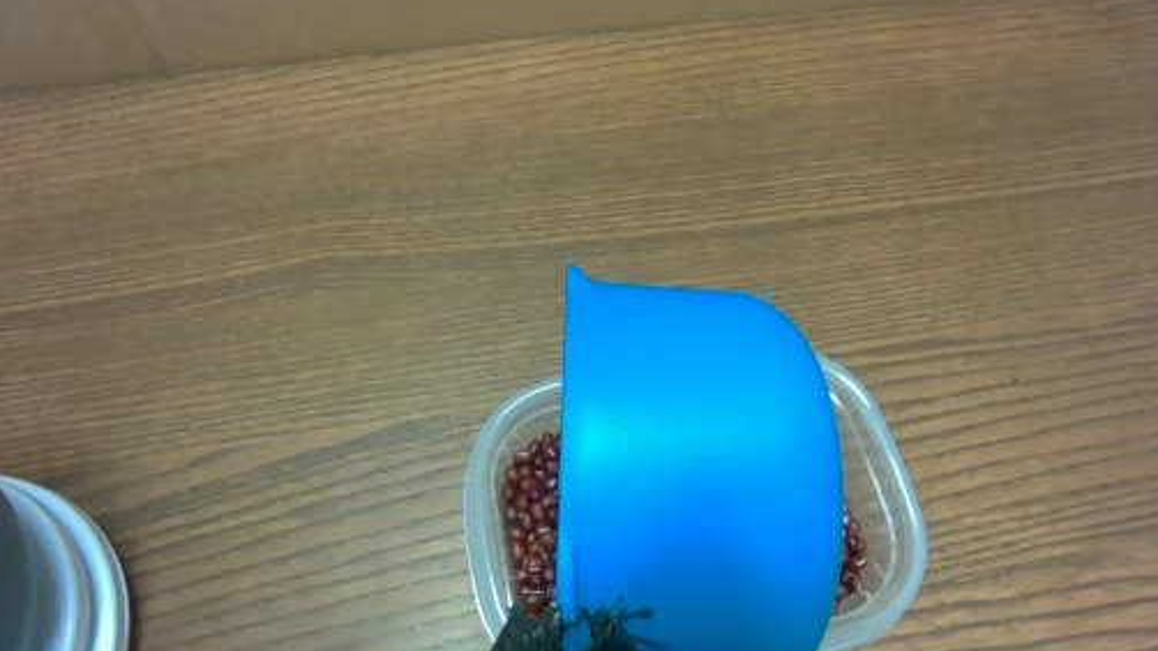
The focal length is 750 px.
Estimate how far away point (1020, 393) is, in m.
0.370
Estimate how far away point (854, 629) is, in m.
0.249
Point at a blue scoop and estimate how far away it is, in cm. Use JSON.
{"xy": [700, 455], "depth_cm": 10.9}
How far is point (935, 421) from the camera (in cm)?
36.1
